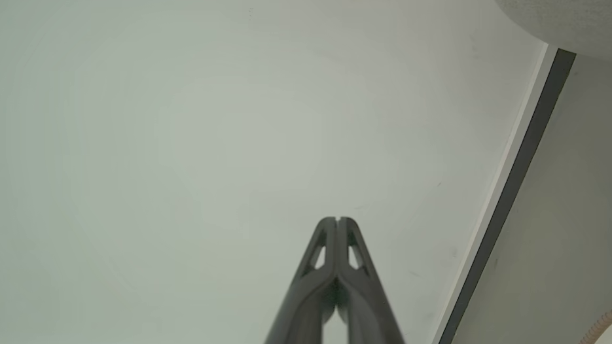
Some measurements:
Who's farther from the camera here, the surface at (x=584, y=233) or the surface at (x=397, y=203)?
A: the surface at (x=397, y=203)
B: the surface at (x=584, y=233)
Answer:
A: the surface at (x=397, y=203)
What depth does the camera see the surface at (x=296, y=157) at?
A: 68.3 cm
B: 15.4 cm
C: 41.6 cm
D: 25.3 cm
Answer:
A: 68.3 cm
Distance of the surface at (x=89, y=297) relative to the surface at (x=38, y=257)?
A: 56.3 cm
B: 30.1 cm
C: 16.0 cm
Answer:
C: 16.0 cm
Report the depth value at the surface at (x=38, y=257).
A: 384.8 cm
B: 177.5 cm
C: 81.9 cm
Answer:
C: 81.9 cm
